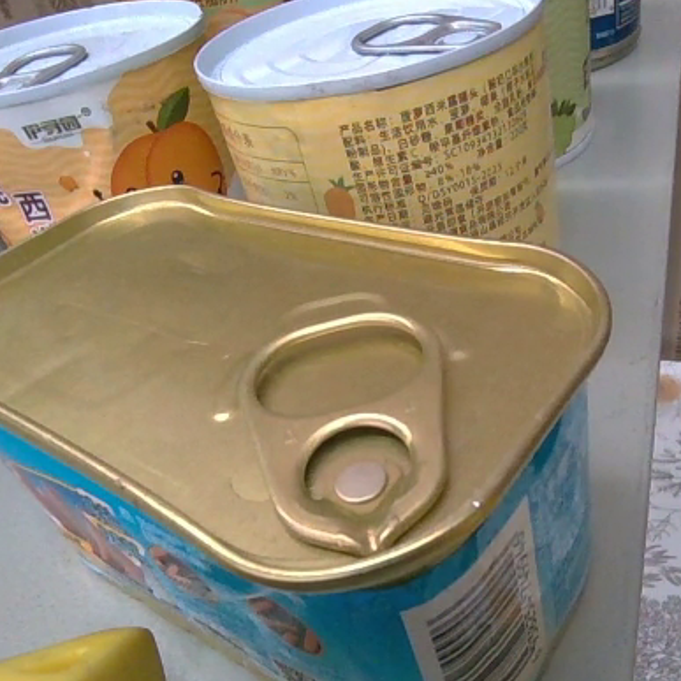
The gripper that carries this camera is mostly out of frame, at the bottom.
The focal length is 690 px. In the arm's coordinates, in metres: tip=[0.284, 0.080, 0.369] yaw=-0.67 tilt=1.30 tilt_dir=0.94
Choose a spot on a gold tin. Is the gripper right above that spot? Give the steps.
Gold tin: at (263, 388)
Where the gripper would land: (443, 657)
Offset right in the picture ≈ -0.014 m
Offset up in the picture ≈ 0.013 m
Picture right, in the arm's axes = (cos(yaw), sin(yaw)) = (cos(-0.67), sin(-0.67)) = (0.784, -0.621)
Picture up, in the arm's axes = (-sin(yaw), cos(yaw)) = (0.621, 0.784)
Move = offset right × picture right + offset up × picture up = -0.014 × (0.784, -0.621) + 0.013 × (0.621, 0.784) = (-0.003, 0.019) m
Target = tip + move = (0.284, 0.080) + (-0.003, 0.019) = (0.281, 0.099) m
Length of the move = √((-0.003)² + 0.019²) = 0.019 m
Lined up (within 0.02 m)? 0.019 < 0.02, so yes
